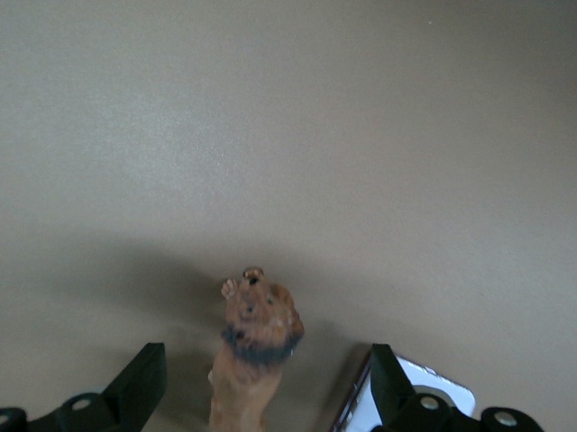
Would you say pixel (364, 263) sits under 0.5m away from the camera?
yep
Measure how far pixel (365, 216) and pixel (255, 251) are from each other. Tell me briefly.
Measured point to point, pixel (365, 216) and pixel (255, 251) are 7.2cm apart.
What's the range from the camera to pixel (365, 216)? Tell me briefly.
From the viewpoint of this photo, pixel (365, 216) is 21.8cm away.
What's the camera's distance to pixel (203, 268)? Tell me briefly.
Measured from the camera, pixel (203, 268) is 19.7cm away.
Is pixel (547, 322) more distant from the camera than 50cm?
nope
